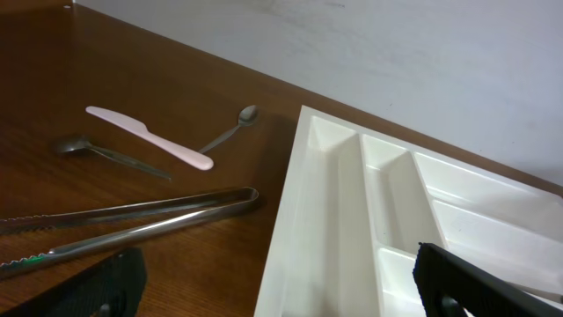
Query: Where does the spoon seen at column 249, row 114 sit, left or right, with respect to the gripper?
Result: left
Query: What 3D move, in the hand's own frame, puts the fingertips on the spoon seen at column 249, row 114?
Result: 5.4 centimeters left, 6.6 centimeters down, 37.7 centimeters forward.
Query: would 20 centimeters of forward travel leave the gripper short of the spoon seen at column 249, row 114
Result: Yes.
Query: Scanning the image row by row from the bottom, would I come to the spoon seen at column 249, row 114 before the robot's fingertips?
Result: No.
